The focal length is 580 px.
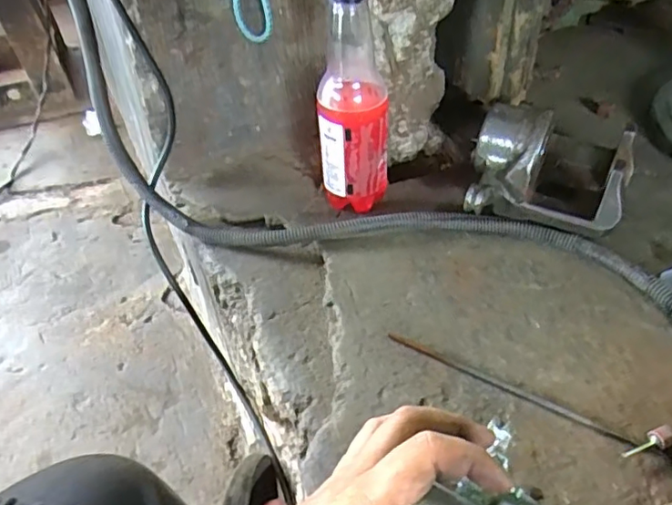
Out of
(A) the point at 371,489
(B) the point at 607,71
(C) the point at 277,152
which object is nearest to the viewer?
(A) the point at 371,489

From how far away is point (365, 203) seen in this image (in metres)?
0.510

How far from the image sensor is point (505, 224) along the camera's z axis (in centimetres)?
48.9

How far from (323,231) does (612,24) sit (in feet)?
1.940

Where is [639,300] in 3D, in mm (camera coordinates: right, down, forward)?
(224, 35, 431)

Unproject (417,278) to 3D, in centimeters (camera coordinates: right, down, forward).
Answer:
(6.4, 2.0, 45.9)

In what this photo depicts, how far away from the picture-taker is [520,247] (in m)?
0.479

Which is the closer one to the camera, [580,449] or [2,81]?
[580,449]

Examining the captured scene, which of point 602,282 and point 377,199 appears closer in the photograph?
point 602,282

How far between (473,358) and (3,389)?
0.556m

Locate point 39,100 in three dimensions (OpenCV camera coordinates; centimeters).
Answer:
(-60.5, -30.9, 119.2)

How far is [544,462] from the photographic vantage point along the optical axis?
342 mm

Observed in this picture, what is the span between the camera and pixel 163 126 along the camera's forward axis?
0.535 m

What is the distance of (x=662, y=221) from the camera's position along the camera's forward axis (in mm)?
500

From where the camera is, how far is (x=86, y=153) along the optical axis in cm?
106.3

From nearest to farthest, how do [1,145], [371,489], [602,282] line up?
[371,489] → [602,282] → [1,145]

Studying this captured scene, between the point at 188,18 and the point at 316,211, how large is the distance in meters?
0.195

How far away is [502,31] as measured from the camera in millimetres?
525

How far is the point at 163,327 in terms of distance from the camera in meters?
0.728

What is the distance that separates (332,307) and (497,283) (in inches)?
5.11

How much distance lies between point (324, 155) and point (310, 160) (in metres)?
0.101

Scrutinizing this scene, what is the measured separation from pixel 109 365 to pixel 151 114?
316 millimetres

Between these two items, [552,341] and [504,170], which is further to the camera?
[504,170]
